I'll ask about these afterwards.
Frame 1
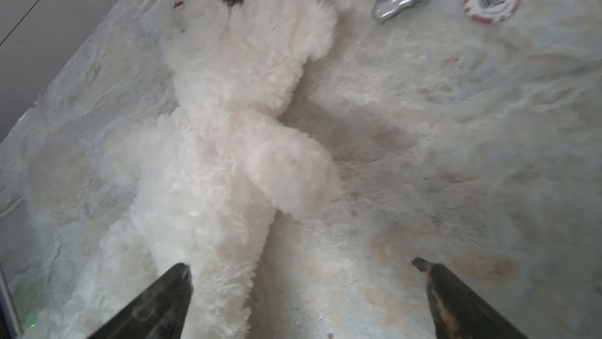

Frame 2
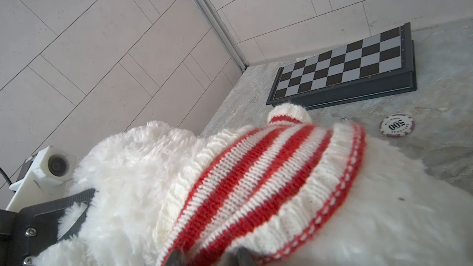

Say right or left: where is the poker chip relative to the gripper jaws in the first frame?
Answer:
right
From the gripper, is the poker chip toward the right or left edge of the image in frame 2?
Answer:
right
